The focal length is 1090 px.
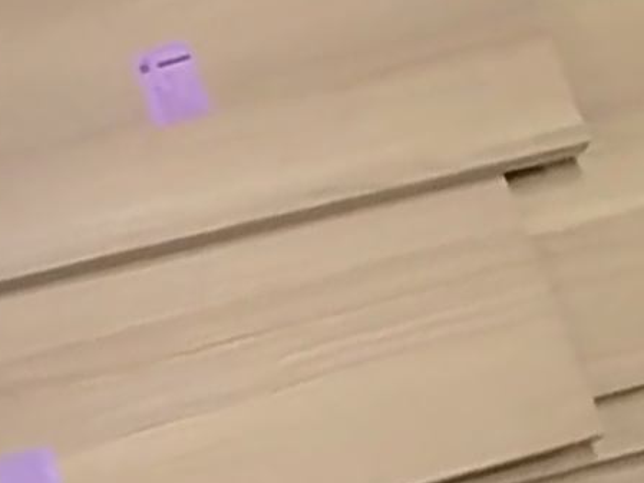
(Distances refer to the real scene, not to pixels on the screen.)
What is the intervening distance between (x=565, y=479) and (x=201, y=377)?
0.790 feet

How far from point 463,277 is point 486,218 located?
4.5cm

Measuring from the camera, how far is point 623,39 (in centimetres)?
78.1

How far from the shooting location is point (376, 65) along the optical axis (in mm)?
749

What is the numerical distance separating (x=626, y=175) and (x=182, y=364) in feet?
1.070

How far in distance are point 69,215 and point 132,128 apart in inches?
2.91

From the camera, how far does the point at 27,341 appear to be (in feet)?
2.236

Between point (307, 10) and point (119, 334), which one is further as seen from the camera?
point (307, 10)

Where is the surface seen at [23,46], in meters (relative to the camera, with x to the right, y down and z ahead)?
(-0.206, -0.135, 0.749)

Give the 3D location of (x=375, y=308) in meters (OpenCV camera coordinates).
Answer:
(0.034, 0.043, 0.705)

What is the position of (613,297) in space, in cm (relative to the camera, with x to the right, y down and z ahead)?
(18.8, 3.7, 72.7)

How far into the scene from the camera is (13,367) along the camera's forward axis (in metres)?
0.677

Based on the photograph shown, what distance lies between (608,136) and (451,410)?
0.739ft

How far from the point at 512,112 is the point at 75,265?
30.6cm

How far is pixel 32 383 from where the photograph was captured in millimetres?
674

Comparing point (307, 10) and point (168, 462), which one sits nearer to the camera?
point (168, 462)

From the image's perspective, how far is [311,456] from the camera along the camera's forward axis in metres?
0.669

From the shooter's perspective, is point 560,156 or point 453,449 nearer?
point 453,449

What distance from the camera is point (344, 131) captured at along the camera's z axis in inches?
28.97

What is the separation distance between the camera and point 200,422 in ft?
2.209

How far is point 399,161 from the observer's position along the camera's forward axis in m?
0.732
